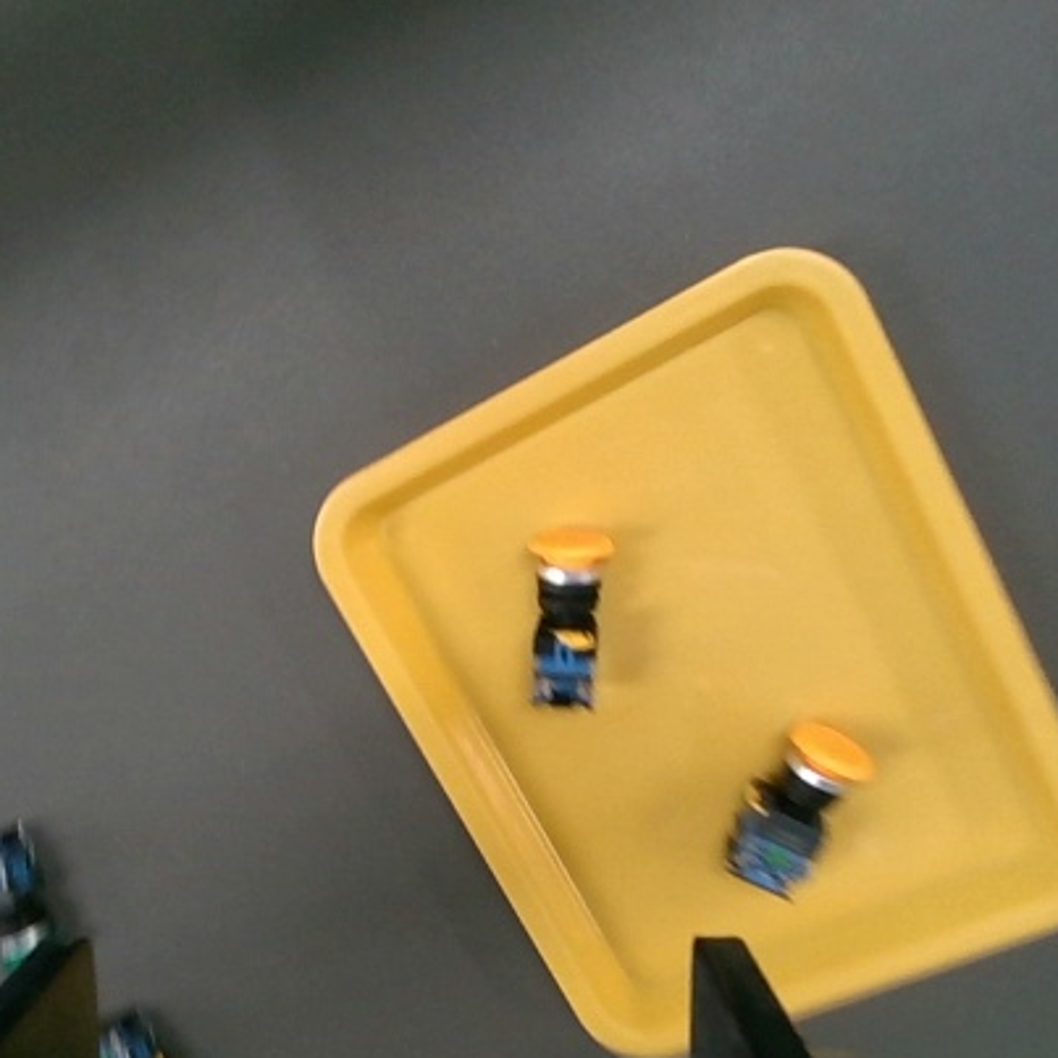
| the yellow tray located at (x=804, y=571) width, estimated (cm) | 27 |
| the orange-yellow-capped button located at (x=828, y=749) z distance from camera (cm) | 47 |
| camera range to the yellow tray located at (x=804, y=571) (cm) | 47 |
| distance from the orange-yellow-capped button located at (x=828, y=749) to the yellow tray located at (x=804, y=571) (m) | 0.08 |
